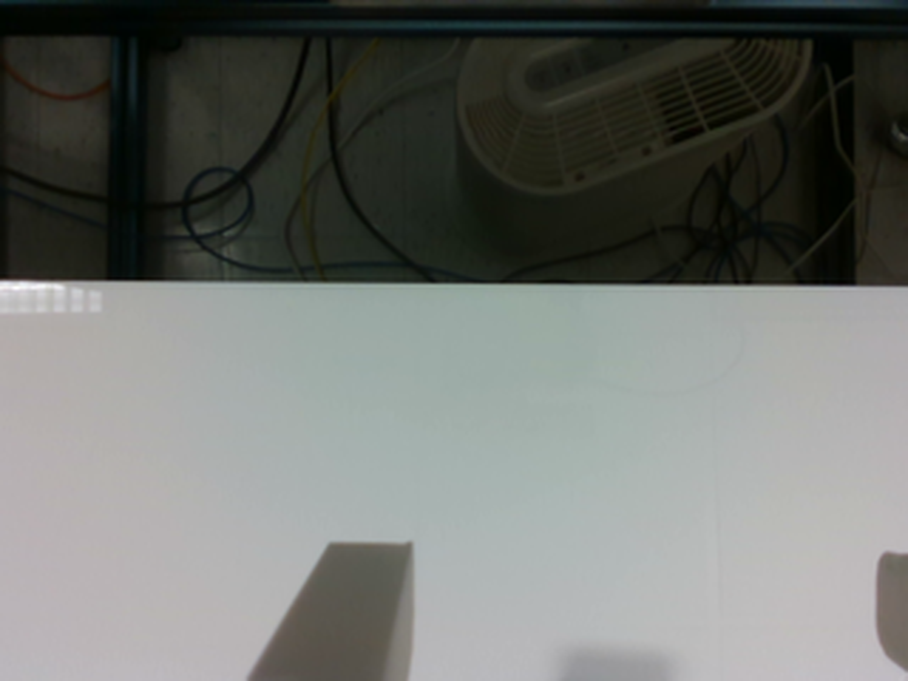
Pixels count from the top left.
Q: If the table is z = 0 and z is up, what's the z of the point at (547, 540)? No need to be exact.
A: Relative to the table, the height of the point at (547, 540) is 0.00 m.
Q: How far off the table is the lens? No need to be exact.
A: The lens's height over the table is 0.45 m.
